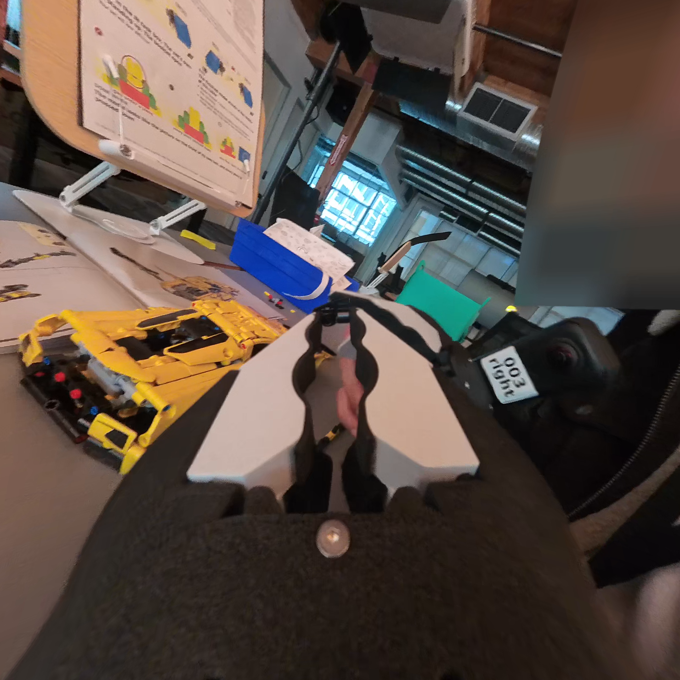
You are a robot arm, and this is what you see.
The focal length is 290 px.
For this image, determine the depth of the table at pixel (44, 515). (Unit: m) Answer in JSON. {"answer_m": 0.136}
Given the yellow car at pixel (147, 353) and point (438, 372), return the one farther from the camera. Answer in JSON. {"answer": "yellow car at pixel (147, 353)"}
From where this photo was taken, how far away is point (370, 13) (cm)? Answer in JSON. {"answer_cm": 67.3}
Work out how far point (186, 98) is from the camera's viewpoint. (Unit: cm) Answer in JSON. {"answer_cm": 41.0}
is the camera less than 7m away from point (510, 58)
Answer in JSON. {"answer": true}
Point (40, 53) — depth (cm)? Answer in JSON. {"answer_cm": 27.6}
